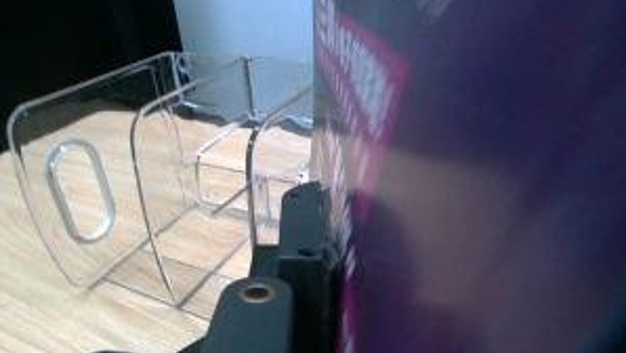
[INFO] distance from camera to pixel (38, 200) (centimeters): 30
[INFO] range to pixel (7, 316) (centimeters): 33
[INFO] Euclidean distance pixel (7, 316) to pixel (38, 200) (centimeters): 10
